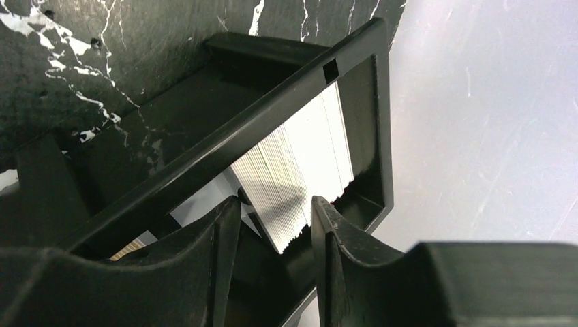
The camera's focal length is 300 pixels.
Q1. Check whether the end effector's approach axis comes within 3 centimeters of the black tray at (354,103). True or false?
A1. false

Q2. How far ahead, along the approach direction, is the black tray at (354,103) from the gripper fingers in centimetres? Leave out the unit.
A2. 3.1

